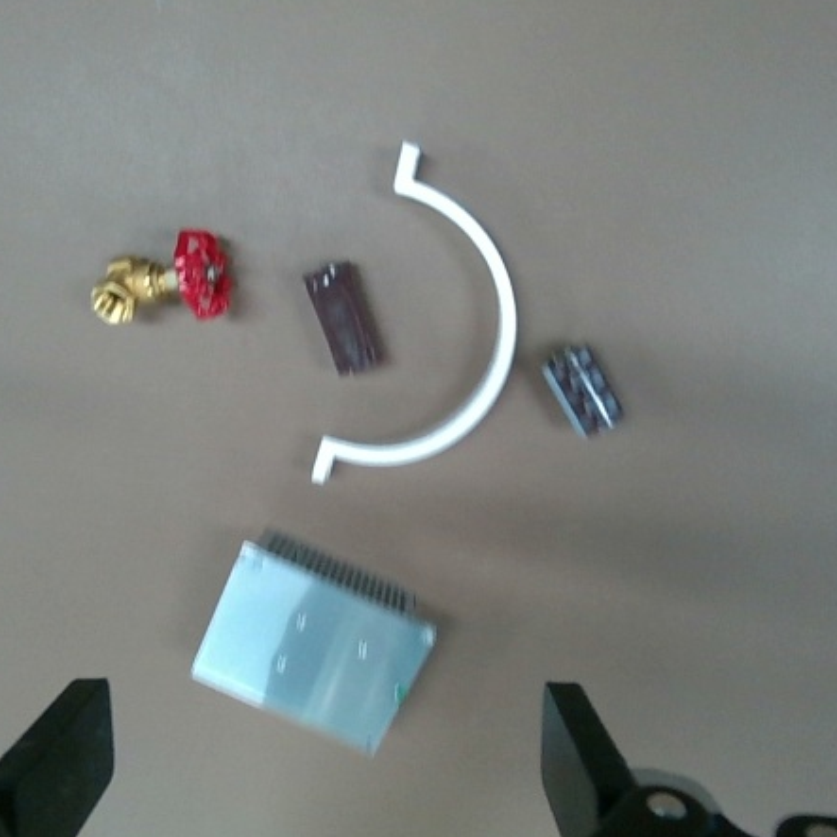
Input: Grasp planning: width of the dark brown electrolytic capacitor at x=344, y=318, in centimetres?
Output: The dark brown electrolytic capacitor at x=344, y=318: about 3.0 centimetres.
Input: Compute the norm of the vector from the red-and-brass valve at x=167, y=286 to the grey metal box at x=312, y=643. Give it in centimetres.
Output: About 23.2 centimetres, straight-line.
Input: What is the maximum extent of the dark brown electrolytic capacitor at x=344, y=318, in centimetres?
Output: I make the dark brown electrolytic capacitor at x=344, y=318 about 6.5 centimetres.
